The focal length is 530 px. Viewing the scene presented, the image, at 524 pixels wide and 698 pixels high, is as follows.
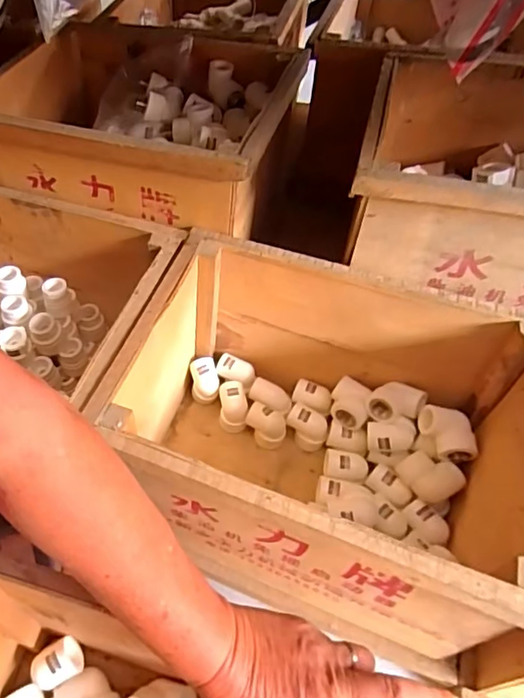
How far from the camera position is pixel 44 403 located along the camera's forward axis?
0.22m

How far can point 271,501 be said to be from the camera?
0.45m

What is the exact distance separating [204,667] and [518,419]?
1.495ft

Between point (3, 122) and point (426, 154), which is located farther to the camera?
point (426, 154)

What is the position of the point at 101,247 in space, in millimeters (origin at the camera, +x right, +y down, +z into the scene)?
(-231, -144, 694)

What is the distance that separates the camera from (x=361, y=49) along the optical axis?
0.78 m

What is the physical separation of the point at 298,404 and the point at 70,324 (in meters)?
0.34

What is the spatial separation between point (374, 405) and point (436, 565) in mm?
288

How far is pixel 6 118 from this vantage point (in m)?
0.59

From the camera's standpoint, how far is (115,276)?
74.1 cm

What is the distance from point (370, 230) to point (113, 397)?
34.1 cm

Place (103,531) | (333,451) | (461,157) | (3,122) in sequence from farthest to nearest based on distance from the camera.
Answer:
(461,157), (333,451), (3,122), (103,531)

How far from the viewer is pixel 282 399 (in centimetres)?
77.8

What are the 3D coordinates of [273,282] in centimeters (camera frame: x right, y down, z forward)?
(0.3, -8.6, 66.6)

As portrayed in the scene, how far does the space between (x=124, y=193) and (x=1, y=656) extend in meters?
0.55

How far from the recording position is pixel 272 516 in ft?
1.48

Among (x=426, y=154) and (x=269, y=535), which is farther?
(x=426, y=154)

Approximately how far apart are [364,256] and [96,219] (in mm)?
343

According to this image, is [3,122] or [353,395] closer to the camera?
[3,122]

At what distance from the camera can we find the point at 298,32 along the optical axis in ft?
3.50

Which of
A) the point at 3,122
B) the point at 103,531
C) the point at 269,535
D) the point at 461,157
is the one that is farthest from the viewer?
the point at 461,157

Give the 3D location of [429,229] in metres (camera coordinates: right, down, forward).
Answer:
(0.164, -0.130, 0.608)

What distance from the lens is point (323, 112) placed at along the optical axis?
0.88 m
